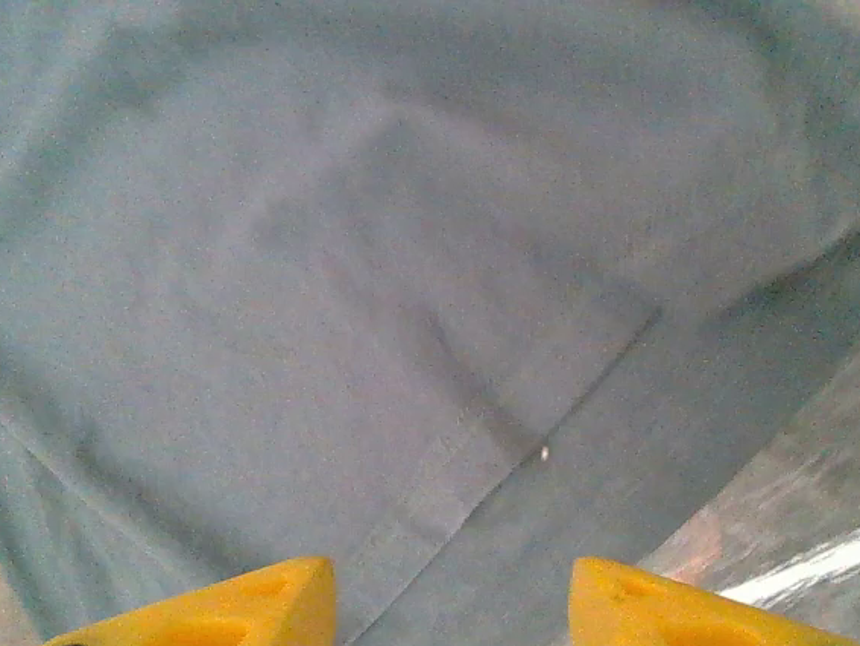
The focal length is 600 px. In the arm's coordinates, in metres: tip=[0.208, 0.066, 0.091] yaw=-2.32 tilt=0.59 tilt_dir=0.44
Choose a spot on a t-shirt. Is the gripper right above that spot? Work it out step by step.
T-shirt: pixel (415, 228)
Going straight down, the gripper lands at: (608, 433)
Gap right in the picture ≈ -0.060 m
Gap up in the picture ≈ 0.052 m
Picture right, in the arm's axes = (cos(yaw), sin(yaw)) = (cos(-2.32), sin(-2.32)) = (-0.681, -0.732)
Picture up, in the arm's axes = (-sin(yaw), cos(yaw)) = (0.732, -0.681)
Move = gap right × picture right + gap up × picture up = -0.060 × (-0.681, -0.732) + 0.052 × (0.732, -0.681) = (0.079, 0.009) m
New position = tip + move = (0.208, 0.066) + (0.079, 0.009) = (0.287, 0.075) m
Distance to move = √(0.079² + 0.009²) = 0.080 m
Lined up (within 0.02 m)? 0.080 ≥ 0.02, so no
